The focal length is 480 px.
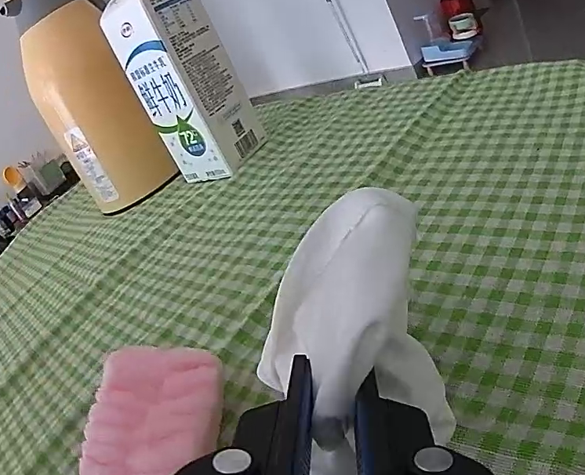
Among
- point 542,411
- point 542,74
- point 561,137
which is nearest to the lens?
point 542,411

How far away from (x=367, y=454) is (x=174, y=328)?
0.237m

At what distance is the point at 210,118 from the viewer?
44.4cm

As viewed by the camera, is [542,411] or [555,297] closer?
[542,411]

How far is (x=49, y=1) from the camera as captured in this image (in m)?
0.452

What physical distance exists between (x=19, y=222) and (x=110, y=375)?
237.8cm

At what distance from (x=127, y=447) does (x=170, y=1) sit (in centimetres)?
38.5

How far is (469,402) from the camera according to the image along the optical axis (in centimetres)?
16.7

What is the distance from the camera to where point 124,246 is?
460 millimetres

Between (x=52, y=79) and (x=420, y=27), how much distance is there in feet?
8.941

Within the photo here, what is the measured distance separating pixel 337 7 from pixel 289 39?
486mm

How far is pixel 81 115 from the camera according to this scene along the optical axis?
497 millimetres

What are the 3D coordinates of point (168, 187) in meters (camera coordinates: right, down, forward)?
(-0.142, -0.057, 0.538)

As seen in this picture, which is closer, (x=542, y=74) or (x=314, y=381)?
(x=314, y=381)

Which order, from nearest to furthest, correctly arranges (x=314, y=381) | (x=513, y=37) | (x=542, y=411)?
(x=314, y=381)
(x=542, y=411)
(x=513, y=37)

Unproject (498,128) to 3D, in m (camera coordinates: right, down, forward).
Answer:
(0.147, -0.079, 0.318)

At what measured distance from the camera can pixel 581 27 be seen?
2353 mm

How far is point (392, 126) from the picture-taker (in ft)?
1.314

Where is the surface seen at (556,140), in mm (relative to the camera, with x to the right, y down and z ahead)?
(169, -64, 274)

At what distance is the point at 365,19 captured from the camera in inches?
102.97

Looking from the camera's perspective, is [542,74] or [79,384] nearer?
[79,384]

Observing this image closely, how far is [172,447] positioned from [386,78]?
2.910 meters

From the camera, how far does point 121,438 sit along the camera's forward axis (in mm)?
174
